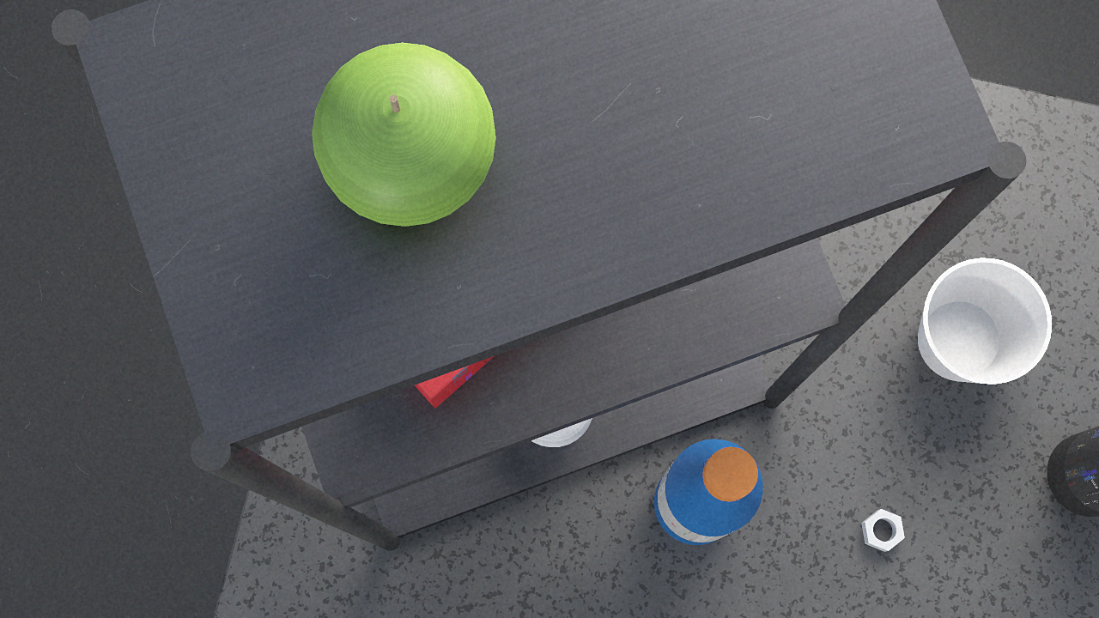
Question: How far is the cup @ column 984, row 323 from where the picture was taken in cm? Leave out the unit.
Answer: 116.0

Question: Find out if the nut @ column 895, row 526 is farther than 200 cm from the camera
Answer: No.

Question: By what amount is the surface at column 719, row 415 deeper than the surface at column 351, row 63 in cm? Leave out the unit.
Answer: 61.8

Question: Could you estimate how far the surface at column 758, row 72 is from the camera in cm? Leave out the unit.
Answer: 56.3

